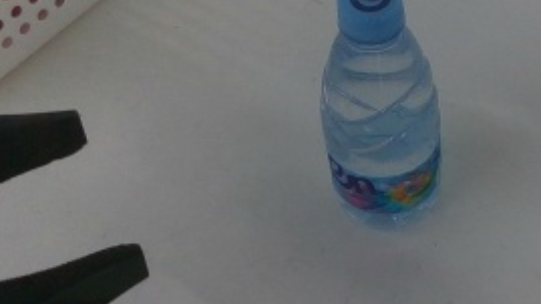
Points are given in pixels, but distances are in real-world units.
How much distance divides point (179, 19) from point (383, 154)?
24.8 cm

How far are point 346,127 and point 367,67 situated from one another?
4.4cm

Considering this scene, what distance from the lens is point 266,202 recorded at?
558mm

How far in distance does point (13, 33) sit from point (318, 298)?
0.271 meters

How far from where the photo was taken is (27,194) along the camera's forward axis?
0.584m

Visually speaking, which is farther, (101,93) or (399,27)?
(101,93)

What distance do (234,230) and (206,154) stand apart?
0.062 m

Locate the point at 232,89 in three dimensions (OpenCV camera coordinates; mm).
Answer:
(-25, -42, 618)

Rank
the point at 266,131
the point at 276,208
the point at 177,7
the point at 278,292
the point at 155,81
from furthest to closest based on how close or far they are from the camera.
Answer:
1. the point at 177,7
2. the point at 155,81
3. the point at 266,131
4. the point at 276,208
5. the point at 278,292

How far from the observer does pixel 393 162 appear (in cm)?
47.5

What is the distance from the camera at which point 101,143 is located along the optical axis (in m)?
0.601

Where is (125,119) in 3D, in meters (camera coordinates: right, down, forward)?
(-0.093, -0.021, 0.612)

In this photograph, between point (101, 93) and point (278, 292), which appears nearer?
point (278, 292)

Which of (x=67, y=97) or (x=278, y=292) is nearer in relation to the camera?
(x=278, y=292)

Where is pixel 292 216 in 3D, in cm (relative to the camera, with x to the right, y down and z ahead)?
(1.3, 3.9, 55.0)

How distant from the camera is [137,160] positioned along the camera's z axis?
0.589m

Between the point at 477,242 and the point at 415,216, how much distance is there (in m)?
0.040

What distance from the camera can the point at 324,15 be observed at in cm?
65.2

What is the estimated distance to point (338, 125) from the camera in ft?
1.551

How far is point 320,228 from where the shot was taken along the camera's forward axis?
0.542m

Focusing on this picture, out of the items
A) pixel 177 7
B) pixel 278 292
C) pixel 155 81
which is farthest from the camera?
pixel 177 7

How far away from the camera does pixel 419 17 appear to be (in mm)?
642

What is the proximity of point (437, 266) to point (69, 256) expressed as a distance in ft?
0.703
